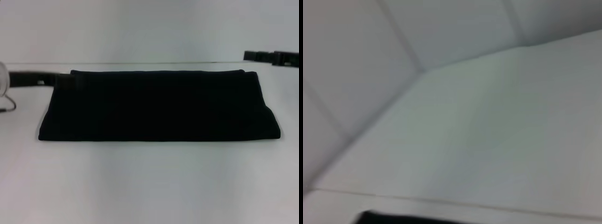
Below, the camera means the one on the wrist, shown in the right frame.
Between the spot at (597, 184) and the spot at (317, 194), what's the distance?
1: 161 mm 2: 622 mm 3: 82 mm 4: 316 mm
2
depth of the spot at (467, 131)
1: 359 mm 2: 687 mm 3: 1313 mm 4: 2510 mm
2
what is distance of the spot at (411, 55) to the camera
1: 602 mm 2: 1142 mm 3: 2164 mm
2
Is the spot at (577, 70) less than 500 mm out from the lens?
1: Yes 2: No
2
